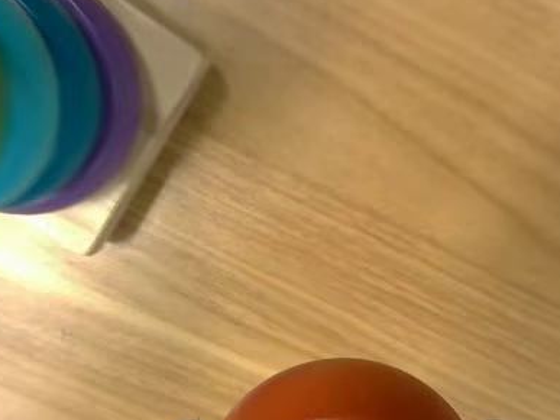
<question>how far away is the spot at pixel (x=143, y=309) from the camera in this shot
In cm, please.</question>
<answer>23.1 centimetres or so.</answer>
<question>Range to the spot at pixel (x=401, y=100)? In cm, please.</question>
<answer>The spot at pixel (x=401, y=100) sits about 20.4 centimetres away.</answer>
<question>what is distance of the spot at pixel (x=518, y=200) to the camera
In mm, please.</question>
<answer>205 millimetres from the camera.</answer>
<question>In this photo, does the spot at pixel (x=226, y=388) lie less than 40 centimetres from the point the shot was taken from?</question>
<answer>Yep.</answer>
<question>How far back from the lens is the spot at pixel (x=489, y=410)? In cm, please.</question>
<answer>Looks like 22.2 centimetres.</answer>
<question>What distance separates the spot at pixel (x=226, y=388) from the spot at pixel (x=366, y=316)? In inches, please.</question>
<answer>They're about 2.6 inches apart.</answer>
